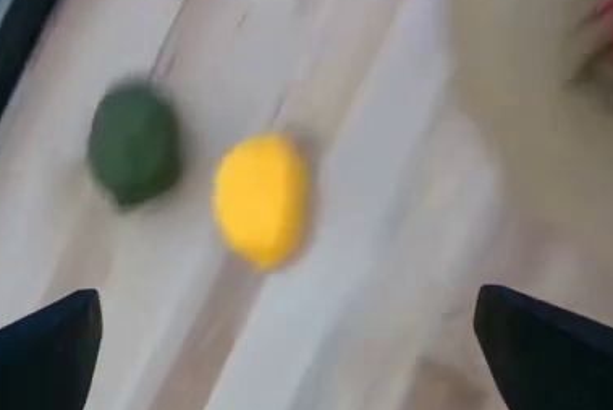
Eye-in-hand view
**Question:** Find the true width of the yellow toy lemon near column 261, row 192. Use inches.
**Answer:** Maybe 2 inches.

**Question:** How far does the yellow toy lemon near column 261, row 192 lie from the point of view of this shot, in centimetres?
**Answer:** It's roughly 27 centimetres from the lens.

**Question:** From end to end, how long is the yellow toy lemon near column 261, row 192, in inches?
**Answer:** Estimated 3 inches.

